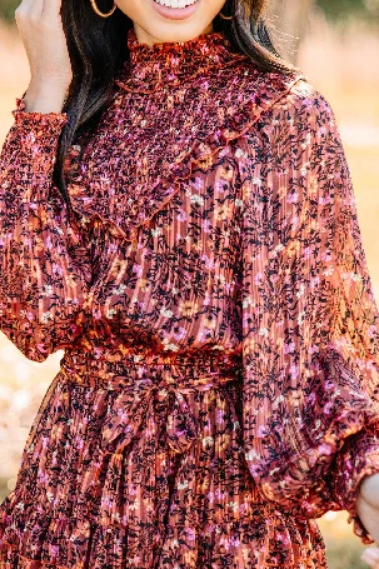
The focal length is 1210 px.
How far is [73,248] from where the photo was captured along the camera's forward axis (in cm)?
214

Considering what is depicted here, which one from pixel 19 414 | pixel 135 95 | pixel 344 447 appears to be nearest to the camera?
pixel 344 447

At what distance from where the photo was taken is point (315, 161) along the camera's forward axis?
2088 mm

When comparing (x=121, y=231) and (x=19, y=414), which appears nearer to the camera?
(x=121, y=231)

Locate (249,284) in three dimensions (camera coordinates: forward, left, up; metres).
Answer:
(2.01, -0.10, 0.00)

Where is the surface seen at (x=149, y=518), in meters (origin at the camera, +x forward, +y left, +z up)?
(2.03, 0.07, -0.40)

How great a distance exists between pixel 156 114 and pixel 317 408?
0.62 m

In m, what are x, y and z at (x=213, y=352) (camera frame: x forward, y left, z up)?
(2.08, -0.04, -0.12)

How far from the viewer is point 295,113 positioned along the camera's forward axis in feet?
6.90

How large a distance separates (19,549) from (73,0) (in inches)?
41.3

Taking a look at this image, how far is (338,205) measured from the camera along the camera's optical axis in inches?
82.9

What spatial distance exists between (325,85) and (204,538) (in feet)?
43.7

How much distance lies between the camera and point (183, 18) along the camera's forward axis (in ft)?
7.15

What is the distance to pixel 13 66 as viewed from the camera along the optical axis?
14732 millimetres

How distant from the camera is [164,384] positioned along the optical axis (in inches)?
81.8

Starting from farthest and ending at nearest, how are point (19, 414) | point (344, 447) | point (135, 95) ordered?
point (19, 414), point (135, 95), point (344, 447)

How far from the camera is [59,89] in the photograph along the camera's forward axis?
2.22 meters

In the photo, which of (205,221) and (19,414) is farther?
(19,414)

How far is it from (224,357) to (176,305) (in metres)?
0.13

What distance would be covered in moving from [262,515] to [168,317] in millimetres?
378

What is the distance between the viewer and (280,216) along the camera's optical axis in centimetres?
205

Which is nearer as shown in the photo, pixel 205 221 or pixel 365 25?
pixel 205 221
